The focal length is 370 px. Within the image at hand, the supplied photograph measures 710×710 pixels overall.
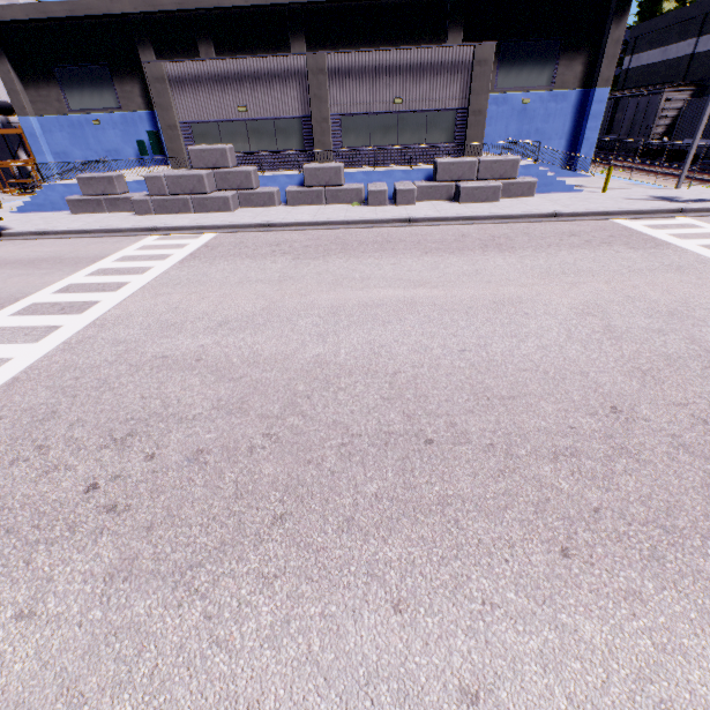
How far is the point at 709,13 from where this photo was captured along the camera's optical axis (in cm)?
2910

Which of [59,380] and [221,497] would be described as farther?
[59,380]

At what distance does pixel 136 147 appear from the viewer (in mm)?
27622

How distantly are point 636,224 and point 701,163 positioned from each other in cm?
2145

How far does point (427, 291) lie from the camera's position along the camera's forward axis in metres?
9.25

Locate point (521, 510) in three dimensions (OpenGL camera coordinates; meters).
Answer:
(1.78, -1.67, -3.94)

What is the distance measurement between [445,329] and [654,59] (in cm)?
4691

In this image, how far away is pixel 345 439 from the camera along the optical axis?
4963 millimetres

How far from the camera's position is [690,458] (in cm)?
443

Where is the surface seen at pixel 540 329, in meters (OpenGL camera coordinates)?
(3.70, 0.50, -7.33)

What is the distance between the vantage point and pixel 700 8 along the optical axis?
29620 millimetres

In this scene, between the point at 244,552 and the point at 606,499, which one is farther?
the point at 606,499

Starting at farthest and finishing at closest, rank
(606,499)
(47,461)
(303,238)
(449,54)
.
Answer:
(449,54) → (303,238) → (47,461) → (606,499)

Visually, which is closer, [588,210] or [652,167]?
[588,210]

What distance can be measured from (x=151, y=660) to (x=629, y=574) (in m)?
4.16

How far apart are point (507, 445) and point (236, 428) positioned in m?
3.68

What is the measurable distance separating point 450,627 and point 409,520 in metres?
1.02

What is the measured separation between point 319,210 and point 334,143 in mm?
4958

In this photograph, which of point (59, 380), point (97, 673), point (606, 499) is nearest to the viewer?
point (97, 673)

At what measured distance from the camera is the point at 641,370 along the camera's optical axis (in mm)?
6024

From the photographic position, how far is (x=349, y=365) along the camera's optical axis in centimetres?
651

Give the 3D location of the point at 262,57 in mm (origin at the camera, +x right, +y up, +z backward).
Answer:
(-4482, 14458, -17985)

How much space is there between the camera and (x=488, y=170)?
17844mm
